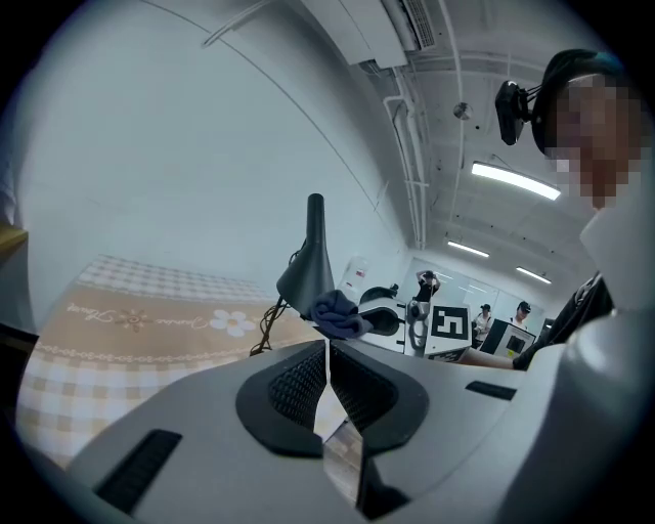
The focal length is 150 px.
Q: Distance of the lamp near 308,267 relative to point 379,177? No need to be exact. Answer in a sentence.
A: The estimated distance from the lamp near 308,267 to point 379,177 is 8 feet.
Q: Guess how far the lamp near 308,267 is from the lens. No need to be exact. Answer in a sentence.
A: From the viewpoint of this photo, the lamp near 308,267 is 1 foot away.
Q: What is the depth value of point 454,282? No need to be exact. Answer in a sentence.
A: The distance between the lens and point 454,282 is 12 feet.
